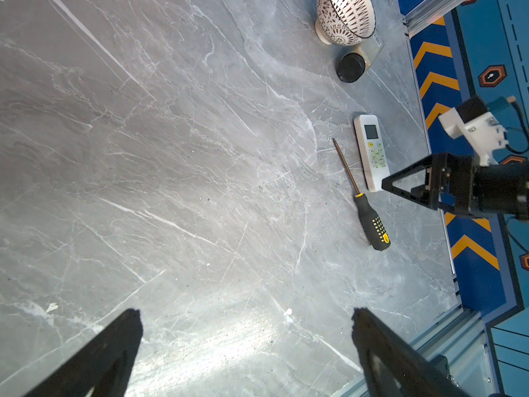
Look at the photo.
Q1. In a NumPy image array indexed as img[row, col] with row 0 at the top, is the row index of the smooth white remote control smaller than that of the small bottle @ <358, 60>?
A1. No

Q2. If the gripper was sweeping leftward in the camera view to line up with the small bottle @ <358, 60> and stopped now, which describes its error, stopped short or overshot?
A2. Overshot

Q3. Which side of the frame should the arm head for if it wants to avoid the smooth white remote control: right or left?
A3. Left

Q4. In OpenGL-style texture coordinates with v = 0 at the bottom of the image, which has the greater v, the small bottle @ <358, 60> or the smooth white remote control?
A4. The small bottle

